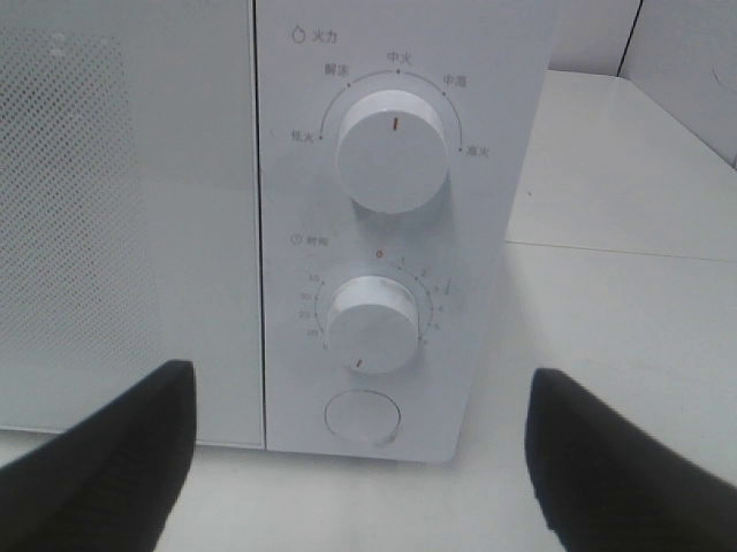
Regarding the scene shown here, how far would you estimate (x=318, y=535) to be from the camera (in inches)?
10.53

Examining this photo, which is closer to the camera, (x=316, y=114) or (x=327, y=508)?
(x=316, y=114)

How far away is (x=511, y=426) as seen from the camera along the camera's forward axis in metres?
0.33

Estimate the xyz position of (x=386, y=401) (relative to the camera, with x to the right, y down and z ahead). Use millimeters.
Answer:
(8, 68, 265)

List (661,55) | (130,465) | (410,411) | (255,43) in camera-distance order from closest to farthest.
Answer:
1. (130,465)
2. (255,43)
3. (410,411)
4. (661,55)

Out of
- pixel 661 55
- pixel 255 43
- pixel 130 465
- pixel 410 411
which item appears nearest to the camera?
pixel 130 465

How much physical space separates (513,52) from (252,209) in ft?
0.35

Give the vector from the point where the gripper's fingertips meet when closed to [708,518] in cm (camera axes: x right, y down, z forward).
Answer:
(4.3, 0.3, -4.6)

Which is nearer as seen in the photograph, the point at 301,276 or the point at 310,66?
the point at 310,66

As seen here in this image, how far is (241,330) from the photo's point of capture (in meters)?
0.25

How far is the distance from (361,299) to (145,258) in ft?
0.29

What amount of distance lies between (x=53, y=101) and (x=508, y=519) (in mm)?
265

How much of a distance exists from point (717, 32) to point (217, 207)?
76.3 centimetres

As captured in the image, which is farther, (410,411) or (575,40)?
(575,40)

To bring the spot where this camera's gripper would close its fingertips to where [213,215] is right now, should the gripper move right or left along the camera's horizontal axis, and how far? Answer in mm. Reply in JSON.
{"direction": "left", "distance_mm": 59}

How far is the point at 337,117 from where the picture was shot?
19.5cm

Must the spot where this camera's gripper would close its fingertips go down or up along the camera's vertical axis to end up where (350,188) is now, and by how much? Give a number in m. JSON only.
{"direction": "up", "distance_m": 0.054}

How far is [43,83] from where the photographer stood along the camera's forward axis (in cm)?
19.2

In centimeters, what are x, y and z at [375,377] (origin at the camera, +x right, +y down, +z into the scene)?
(0.3, 5.5, 25.8)

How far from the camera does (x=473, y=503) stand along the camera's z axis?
288 millimetres

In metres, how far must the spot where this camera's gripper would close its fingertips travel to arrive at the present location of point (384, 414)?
0.16

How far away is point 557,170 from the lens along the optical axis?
64.2 centimetres

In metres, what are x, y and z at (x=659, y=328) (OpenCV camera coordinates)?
(0.210, 0.053, 0.421)

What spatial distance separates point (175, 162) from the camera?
207 millimetres

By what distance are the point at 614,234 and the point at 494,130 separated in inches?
15.14

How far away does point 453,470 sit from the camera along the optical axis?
11.91 inches

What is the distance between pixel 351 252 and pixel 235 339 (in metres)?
0.07
